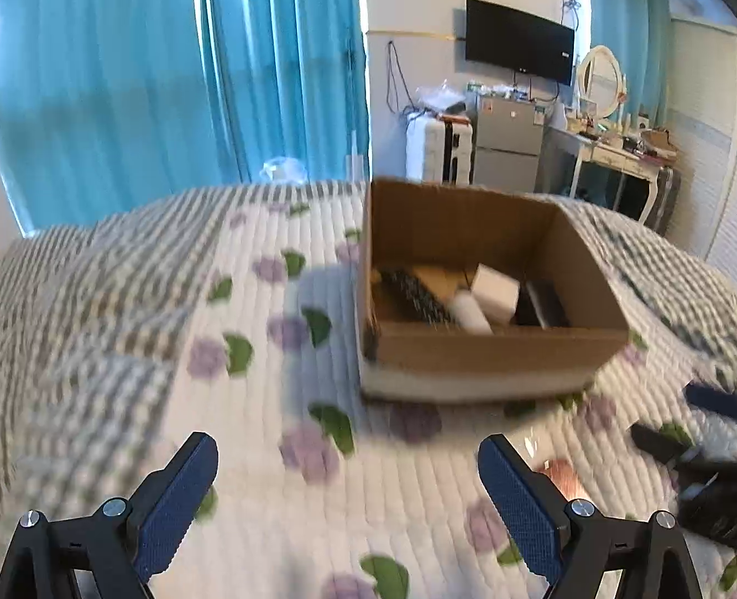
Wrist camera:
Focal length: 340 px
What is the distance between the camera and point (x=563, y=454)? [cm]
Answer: Roughly 25.1 centimetres from the viewpoint.
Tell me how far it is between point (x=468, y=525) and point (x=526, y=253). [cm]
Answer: I get 31.0 centimetres.
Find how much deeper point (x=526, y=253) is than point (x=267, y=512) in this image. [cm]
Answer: Depth difference is 20.7 centimetres.
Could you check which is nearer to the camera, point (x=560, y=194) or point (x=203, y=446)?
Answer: Point (x=203, y=446) is the nearer one.
